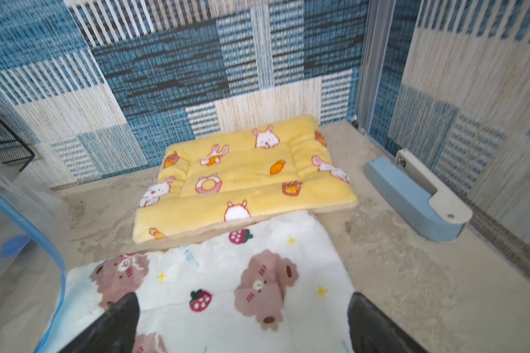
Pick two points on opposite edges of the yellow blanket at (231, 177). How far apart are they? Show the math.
True size ≈ 34.6 cm
Endpoints: (146, 192), (330, 160)
Size in the image = sqrt((330 - 146)^2 + (192 - 160)^2) = 187 px
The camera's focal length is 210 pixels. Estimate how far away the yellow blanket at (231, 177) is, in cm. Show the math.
Depth = focal length * true size / size in the image = 210 * 34.6 / 187 = 38.9 cm
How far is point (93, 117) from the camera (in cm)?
49.1
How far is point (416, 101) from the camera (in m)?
0.385
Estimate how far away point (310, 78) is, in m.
0.486
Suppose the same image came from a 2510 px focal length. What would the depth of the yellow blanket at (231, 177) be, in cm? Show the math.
Depth = focal length * true size / size in the image = 2510 * 34.6 / 187 = 464.4 cm
